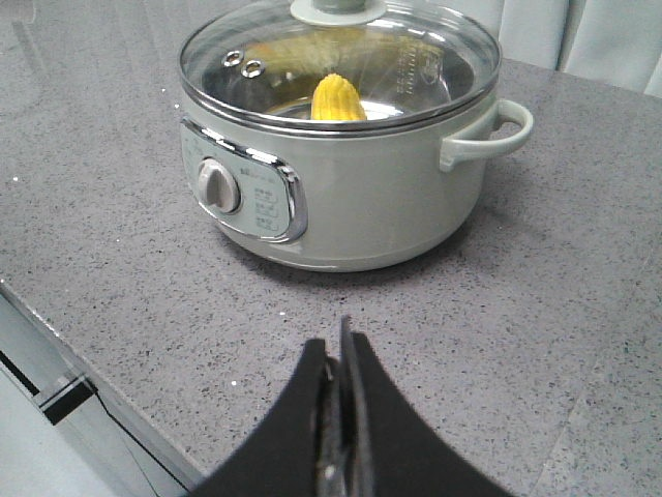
Could you estimate how far pixel (x=63, y=35) is from the camera?
0.819 m

Report the depth value at pixel (x=340, y=362).
0.103 m

So is pixel (x=159, y=98) further from the camera than 0.4 m, would you say?
yes

